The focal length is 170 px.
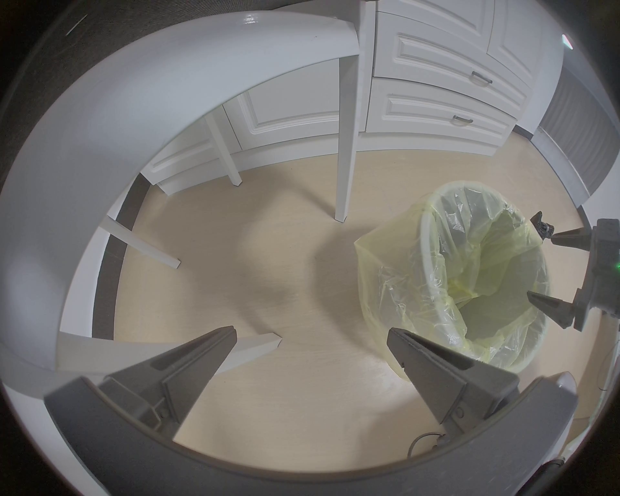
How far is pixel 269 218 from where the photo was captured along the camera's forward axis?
1.480 ft

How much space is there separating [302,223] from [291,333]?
265mm

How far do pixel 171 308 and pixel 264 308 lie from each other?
0.928ft

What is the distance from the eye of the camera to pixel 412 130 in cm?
45.4

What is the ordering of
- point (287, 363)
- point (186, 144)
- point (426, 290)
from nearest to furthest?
point (426, 290)
point (287, 363)
point (186, 144)

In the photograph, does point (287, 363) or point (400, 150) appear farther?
point (400, 150)

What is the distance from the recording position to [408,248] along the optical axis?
0.15 meters

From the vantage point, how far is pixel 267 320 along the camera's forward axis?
0.34 meters

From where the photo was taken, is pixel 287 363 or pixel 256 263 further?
pixel 256 263

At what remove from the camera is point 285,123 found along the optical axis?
415 millimetres

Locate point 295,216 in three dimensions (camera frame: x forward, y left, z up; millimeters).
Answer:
(446, 39, 85)

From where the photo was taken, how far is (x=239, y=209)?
0.48 meters

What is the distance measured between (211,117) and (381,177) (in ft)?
1.69

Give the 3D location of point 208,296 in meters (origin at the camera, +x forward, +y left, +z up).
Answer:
(0.374, 0.255, -0.122)

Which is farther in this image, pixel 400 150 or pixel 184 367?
pixel 400 150

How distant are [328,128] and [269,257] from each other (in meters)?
0.42

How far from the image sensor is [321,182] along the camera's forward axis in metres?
0.49

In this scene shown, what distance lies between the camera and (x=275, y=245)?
41.5 centimetres

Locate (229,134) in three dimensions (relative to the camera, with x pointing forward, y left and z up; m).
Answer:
(0.408, 0.237, 0.337)

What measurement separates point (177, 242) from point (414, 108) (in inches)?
34.35

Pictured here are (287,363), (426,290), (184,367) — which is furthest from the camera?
(287,363)

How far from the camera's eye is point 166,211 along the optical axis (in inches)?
20.43

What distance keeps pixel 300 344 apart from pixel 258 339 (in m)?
0.12
